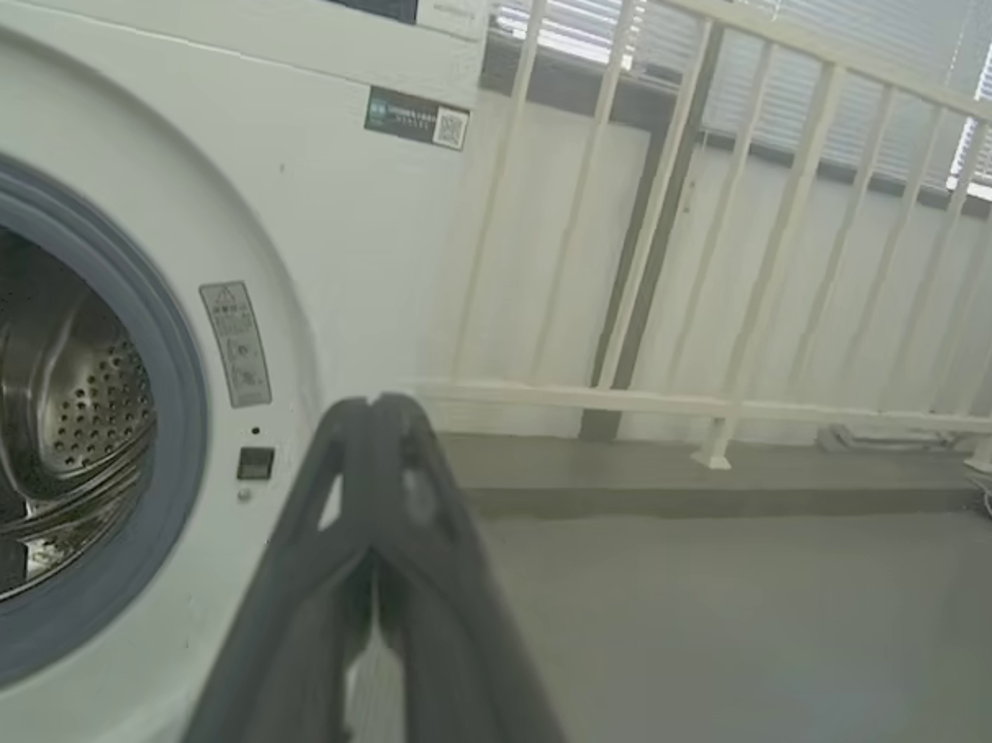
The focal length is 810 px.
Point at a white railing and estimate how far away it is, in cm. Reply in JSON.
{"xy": [940, 308], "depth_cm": 180.5}
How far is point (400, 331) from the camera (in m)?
0.489
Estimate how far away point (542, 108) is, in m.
1.391
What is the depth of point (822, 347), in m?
1.717
